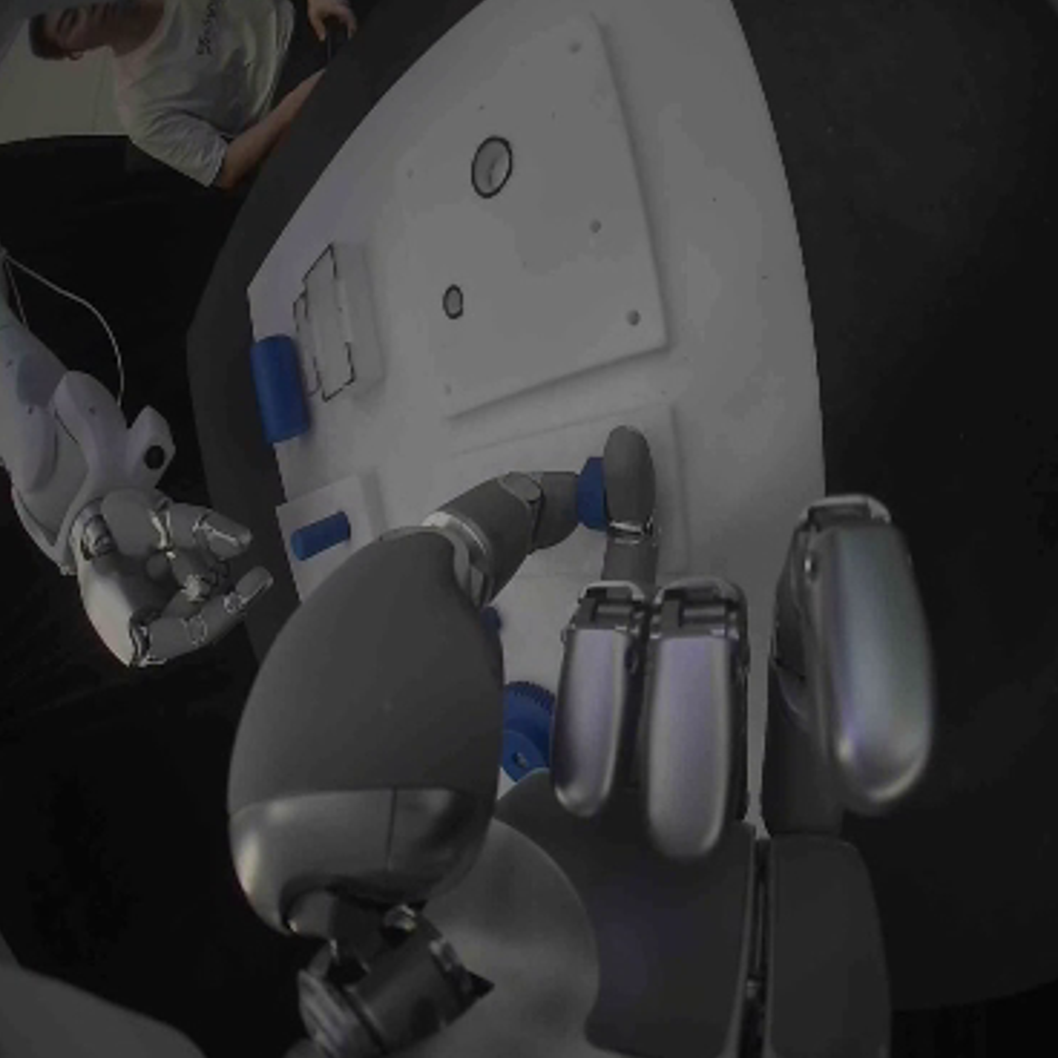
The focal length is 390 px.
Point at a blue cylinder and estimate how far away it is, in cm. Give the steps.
Location: (277, 375)
Endpoints: (270, 336), (289, 435)
Apparent size = sqrt((289 - 270)^2 + (435 - 336)^2) = 101 px
True size ≈ 6.2 cm
Depth = focal length * true size / apparent size = 390 * 6.2 / 101 = 23.9 cm
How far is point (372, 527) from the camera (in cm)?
22.7
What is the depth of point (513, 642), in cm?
20.8
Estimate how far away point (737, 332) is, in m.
0.118
